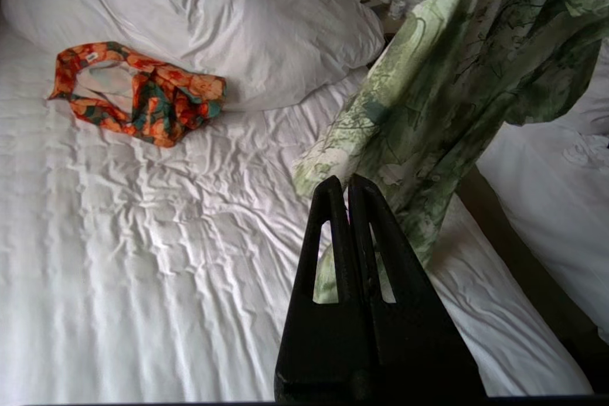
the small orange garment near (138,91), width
Probably around 0.211 metres.
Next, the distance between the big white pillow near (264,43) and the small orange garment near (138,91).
About 0.362 metres.
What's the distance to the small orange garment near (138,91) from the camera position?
That's 0.919 metres.
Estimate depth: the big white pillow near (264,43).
The depth is 1.042 metres.
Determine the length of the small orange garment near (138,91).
Probably 0.431 metres.
